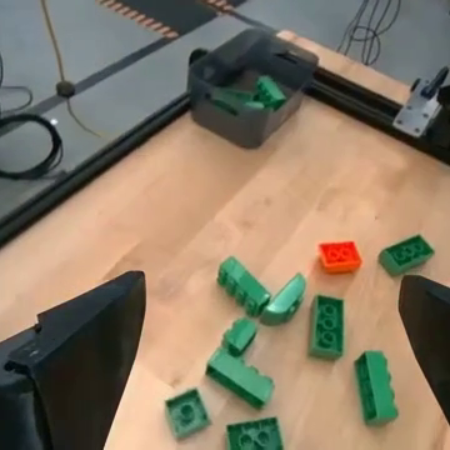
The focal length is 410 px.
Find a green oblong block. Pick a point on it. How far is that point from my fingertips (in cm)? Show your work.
Where the fingertips would meet: pixel (276, 300), depth ≈ 11.0 cm
Green oblong block: pixel (280, 310), depth ≈ 42.5 cm
Forward = object depth - fingertip depth = 42.5 - 11.0 = 31.5 cm
Right of the fingertips ≈ 3.4 cm
Down from the fingertips ≈ 6.6 cm
Distance = √(forward² + right² + down²) = √(31.5² + 3.4² + 6.6²) = 32.4 cm
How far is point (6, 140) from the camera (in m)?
1.72
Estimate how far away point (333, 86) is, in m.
0.74
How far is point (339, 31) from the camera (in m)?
2.84
